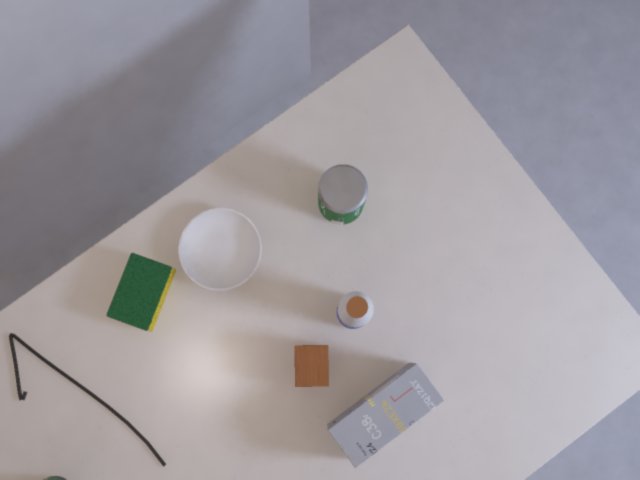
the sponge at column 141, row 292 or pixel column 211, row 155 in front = The sponge at column 141, row 292.
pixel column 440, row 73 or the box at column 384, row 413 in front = The box at column 384, row 413.
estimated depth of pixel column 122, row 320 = 116 centimeters.
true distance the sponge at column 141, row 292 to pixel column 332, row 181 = 34 centimeters.
